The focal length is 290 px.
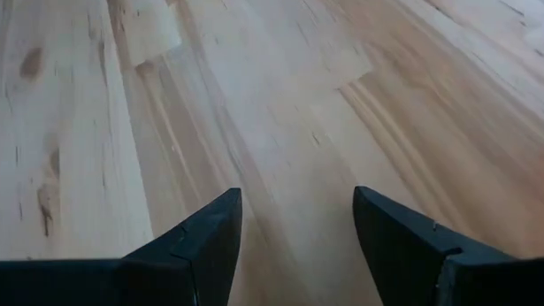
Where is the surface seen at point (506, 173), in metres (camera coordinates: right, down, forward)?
(0.088, 0.008, 0.106)

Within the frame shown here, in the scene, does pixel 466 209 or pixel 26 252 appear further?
pixel 26 252

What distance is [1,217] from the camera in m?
0.150

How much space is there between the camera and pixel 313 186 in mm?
120

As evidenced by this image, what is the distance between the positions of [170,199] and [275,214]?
5.1cm

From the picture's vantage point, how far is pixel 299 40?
0.162 m

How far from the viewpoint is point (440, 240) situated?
6.5 cm

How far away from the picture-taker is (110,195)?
5.56 inches

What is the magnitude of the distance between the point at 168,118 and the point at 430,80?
13.3cm

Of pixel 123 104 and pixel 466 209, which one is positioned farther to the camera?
pixel 123 104

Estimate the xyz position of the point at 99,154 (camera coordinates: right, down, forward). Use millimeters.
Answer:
(-93, 1, 155)

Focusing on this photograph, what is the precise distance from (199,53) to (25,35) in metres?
0.171

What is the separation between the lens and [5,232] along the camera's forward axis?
0.144m

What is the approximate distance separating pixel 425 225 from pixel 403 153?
0.170 ft

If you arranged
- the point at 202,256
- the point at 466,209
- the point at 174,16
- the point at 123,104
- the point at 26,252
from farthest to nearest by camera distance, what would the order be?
the point at 174,16, the point at 123,104, the point at 26,252, the point at 466,209, the point at 202,256

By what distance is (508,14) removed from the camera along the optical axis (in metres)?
0.139

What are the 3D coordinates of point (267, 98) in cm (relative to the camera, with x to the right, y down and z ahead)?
(-0.2, -2.8, 14.8)

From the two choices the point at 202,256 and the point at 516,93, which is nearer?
the point at 202,256

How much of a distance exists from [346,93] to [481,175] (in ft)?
0.215

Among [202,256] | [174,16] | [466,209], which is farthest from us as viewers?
[174,16]

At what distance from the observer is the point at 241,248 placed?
0.115m

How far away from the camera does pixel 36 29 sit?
0.772ft

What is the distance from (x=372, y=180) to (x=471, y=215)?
1.42 inches
